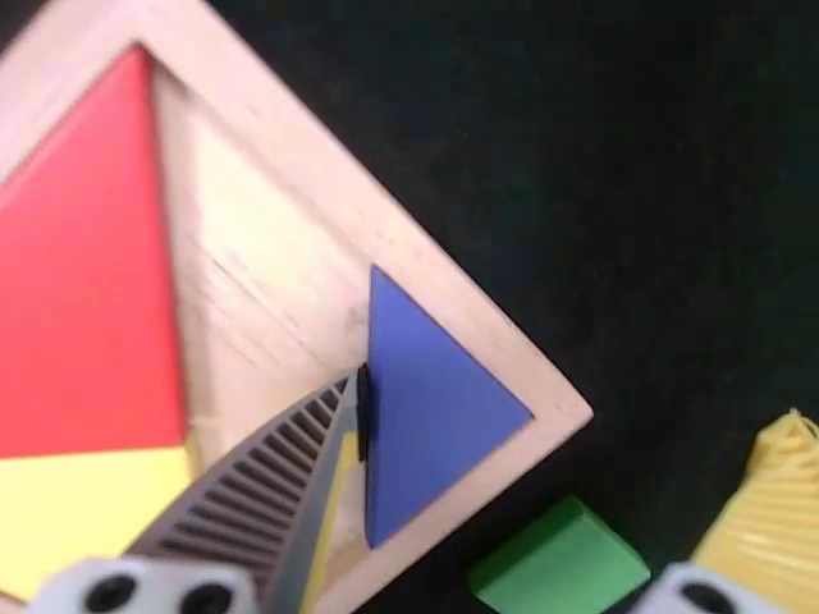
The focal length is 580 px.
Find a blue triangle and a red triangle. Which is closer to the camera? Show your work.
Blue triangle: pixel (442, 412), depth ≈ 12.1 cm
Red triangle: pixel (90, 357), depth ≈ 10.0 cm
Comparison: 10.0 < 12.1
Answer: red triangle
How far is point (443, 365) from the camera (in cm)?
11.7
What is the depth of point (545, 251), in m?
0.120
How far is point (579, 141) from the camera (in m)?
0.112
